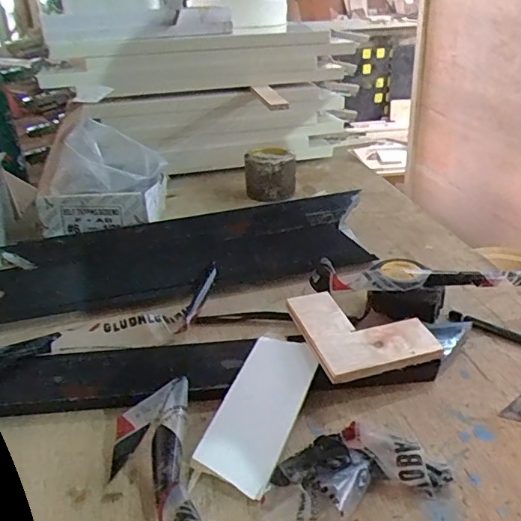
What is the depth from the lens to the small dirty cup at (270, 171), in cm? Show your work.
Opposite edges: (270, 147), (270, 202)
Physical size parallel to the image plane ≈ 7.8 cm
Size in pixels = 202 - 147 = 55 px
Focal length ≈ 520 px
Distance from the camera = focal length · physical size / size in pixels = 520 · 7.8 / 55 = 73.7 cm
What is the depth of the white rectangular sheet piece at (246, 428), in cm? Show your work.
Opposite edges: (296, 342), (225, 482)
Physical size parallel to the image plane ≈ 10.7 cm
Size in pixels = √((296 - 225)² + (482 - 342)²) = 157 px
Distance from the camera = focal length · physical size / size in pixels = 520 · 10.7 / 157 = 35.4 cm
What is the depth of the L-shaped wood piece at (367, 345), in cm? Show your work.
Opposite edges: (286, 302), (441, 355)
Physical size parallel to the image plane ≈ 12.7 cm
Size in pixels = √((441 - 286)² + (355 - 302)²) = 164 px
Distance from the camera = focal length · physical size / size in pixels = 520 · 12.7 / 164 = 40.3 cm
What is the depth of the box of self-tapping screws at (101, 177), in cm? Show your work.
Opposite edges: (39, 183), (167, 182)
Physical size parallel to the image plane ≈ 15.2 cm
Size in pixels = √((167 - 39)² + (183 - 182)²) = 128 px
Distance from the camera = focal length · physical size / size in pixels = 520 · 15.2 / 128 = 61.8 cm
